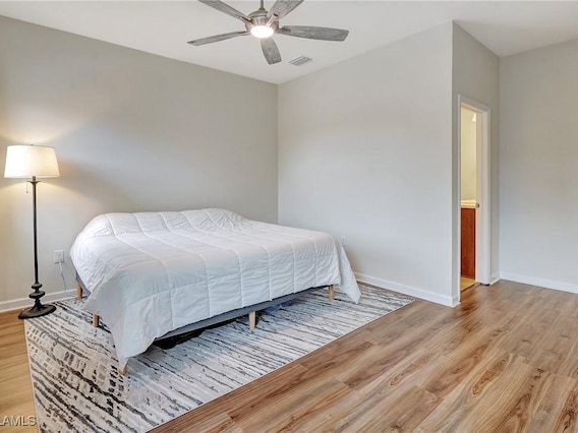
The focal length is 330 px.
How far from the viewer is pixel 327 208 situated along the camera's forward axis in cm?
442

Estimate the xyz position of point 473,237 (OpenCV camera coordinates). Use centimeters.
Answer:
(223, 25, 400)

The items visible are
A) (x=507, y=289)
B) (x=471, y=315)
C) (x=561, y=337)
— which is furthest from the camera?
(x=507, y=289)

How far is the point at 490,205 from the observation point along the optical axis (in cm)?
382

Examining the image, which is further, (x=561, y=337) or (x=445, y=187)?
(x=445, y=187)

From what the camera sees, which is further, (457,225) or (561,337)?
(457,225)

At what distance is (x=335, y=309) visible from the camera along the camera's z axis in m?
3.11

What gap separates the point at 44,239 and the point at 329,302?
9.41 feet

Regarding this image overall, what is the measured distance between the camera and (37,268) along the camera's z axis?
10.1ft

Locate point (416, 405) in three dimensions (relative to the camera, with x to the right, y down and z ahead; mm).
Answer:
(680, 1005, 1763)

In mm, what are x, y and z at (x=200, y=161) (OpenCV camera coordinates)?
(-1148, -724, 4335)

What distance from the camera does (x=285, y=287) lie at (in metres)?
2.76

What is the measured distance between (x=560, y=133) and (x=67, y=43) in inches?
204

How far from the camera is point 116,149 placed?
12.0 feet

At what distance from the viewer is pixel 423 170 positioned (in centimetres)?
334

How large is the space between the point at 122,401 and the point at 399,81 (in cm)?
361

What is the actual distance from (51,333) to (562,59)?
5497mm

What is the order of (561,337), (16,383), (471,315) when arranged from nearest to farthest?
(16,383) < (561,337) < (471,315)

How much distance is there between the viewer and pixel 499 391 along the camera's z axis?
186cm

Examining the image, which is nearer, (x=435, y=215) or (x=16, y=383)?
(x=16, y=383)

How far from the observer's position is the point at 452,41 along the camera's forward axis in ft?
10.0

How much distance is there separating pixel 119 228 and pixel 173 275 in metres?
1.47

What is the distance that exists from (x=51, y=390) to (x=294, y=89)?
4310mm
